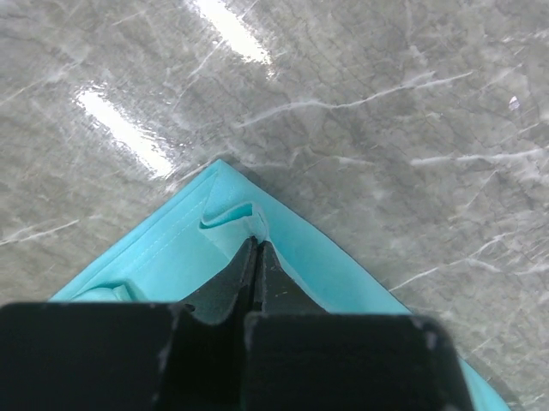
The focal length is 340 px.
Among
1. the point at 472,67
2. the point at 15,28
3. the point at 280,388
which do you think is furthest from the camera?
the point at 472,67

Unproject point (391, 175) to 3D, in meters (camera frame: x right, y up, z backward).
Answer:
(0.070, 0.019, -0.198)

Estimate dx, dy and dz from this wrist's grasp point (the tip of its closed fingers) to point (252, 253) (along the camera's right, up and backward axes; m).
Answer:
(-0.002, 0.001, 0.025)

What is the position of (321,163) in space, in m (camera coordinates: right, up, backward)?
(0.027, 0.025, -0.191)

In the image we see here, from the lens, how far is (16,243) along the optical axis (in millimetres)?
190

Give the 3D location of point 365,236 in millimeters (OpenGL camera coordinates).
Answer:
(58, -18, -210)

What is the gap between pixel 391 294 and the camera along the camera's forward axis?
22.7 cm

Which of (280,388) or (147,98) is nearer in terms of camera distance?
(280,388)

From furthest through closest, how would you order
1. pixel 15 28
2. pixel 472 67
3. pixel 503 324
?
pixel 503 324 > pixel 472 67 > pixel 15 28

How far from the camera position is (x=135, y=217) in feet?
0.628

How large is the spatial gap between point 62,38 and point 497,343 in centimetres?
34.3

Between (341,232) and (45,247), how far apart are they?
0.175 m

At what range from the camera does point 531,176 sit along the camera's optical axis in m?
0.208

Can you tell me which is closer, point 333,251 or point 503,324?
point 333,251

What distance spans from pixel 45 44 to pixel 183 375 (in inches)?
7.16

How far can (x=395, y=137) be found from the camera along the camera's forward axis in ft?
0.625

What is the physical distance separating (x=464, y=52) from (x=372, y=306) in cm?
16.0

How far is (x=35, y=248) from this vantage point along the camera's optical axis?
0.192 m

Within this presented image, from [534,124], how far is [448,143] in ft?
0.176

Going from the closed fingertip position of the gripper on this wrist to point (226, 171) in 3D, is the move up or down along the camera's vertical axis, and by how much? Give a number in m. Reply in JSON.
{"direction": "up", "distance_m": 0.038}

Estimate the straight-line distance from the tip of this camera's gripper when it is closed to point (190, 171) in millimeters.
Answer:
66

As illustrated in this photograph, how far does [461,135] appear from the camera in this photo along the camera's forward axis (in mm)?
194

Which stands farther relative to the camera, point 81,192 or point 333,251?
point 333,251

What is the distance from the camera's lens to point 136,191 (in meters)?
0.186

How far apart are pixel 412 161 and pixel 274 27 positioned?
10.7 centimetres

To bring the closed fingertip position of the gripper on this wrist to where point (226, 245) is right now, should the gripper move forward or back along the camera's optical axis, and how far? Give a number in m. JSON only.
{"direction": "forward", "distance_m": 0.043}

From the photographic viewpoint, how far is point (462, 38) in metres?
0.176
